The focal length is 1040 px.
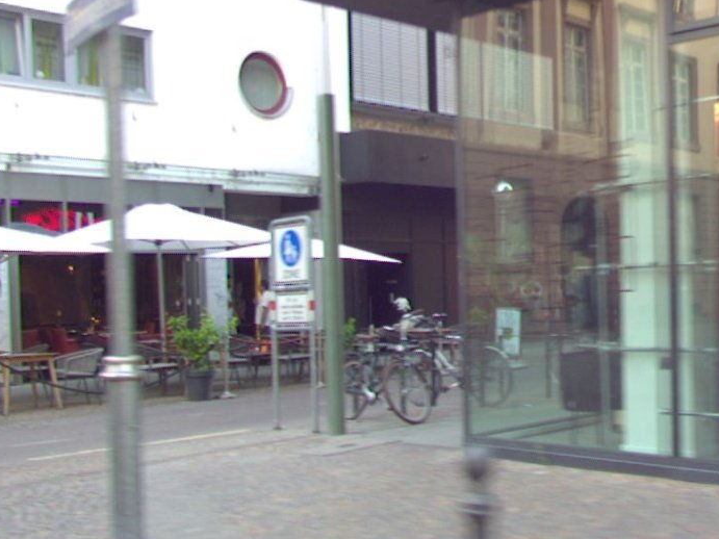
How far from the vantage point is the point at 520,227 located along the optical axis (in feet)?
85.2

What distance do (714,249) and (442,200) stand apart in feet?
54.6

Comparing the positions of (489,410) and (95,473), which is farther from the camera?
(489,410)

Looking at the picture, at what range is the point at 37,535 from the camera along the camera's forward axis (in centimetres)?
1800

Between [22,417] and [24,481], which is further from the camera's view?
[22,417]

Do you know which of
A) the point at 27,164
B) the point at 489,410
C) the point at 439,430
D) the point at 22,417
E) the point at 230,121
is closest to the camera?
the point at 439,430

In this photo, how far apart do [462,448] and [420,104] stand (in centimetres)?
1553

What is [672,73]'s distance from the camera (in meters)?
7.59

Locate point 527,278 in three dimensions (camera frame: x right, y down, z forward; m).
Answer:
(4.28, 0.21, 26.04)

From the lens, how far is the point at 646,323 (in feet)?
25.8

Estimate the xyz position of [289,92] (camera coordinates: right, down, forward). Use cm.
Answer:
(-130, -347, 2157)

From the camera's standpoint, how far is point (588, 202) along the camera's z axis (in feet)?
27.0

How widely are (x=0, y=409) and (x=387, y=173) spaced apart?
8.84 m

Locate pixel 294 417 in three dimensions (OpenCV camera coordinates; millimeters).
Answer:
(-774, 1828, 13460)

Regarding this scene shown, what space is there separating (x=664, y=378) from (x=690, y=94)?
2093 mm

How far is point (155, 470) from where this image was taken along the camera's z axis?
9094 mm

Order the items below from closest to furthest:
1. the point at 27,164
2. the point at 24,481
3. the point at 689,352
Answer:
the point at 689,352
the point at 24,481
the point at 27,164

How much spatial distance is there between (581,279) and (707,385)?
1.30 metres

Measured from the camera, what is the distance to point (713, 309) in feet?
24.7

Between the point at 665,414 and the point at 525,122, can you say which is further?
the point at 525,122

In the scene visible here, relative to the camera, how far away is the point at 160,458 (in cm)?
976

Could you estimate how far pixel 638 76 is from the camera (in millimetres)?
7830

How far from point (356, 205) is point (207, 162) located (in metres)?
3.49
